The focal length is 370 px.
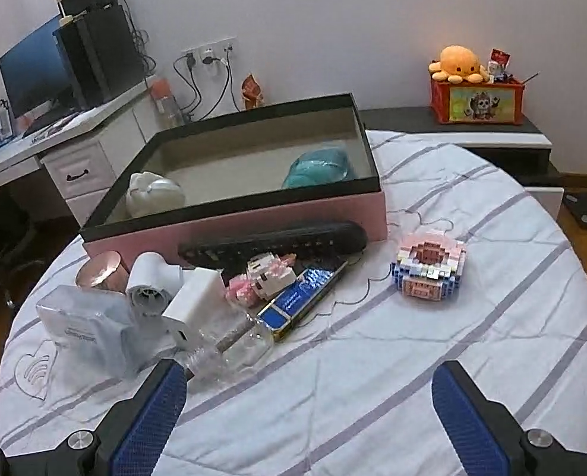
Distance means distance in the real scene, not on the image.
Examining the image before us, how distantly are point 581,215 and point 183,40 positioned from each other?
182.3 cm

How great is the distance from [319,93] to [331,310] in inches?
51.96

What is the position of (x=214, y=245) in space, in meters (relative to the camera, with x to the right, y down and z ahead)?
(-0.061, 0.005, 0.279)

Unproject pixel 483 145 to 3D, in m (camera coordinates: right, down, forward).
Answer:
(0.608, -0.312, 1.045)

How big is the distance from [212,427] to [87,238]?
222 mm

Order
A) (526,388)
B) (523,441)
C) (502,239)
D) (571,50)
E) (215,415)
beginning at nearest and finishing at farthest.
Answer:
(523,441) → (526,388) → (215,415) → (502,239) → (571,50)

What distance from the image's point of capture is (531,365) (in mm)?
177

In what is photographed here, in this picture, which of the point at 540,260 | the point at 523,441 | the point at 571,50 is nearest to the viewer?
the point at 523,441

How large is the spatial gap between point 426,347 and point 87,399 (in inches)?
9.56

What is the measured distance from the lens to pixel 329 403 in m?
0.193

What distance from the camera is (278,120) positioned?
47.2cm

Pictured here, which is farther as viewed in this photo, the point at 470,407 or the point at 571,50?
the point at 571,50

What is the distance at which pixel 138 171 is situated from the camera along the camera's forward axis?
1.403 feet

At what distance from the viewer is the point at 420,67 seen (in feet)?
4.162

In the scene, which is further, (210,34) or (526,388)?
(210,34)

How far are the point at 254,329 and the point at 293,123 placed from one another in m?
0.315

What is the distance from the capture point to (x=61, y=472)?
5.4 cm

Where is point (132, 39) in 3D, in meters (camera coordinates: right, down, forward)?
(-0.663, -0.832, 1.250)

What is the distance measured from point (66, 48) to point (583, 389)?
1.546m

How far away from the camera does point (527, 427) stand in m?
0.148

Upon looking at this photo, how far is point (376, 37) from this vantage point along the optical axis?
4.013 ft

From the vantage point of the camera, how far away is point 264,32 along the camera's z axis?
126.9 centimetres
